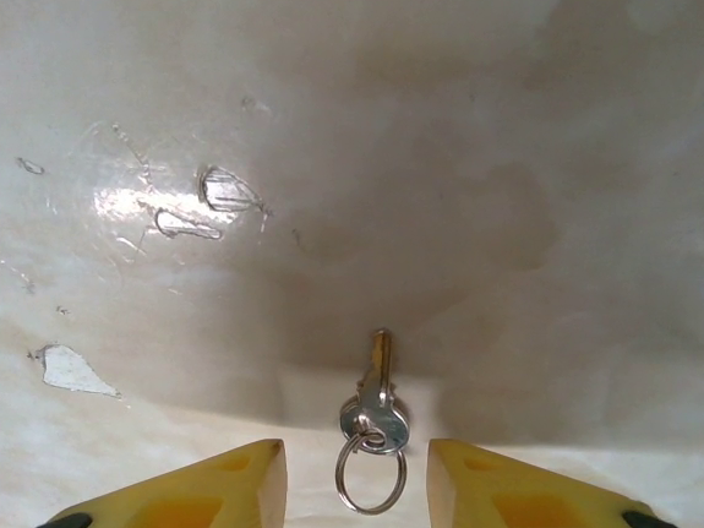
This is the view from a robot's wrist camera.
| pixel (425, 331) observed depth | 8 cm |
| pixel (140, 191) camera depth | 7 cm |
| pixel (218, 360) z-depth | 9 cm |
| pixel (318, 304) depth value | 8 cm |
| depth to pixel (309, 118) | 7 cm |
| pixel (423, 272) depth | 8 cm |
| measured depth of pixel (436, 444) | 9 cm |
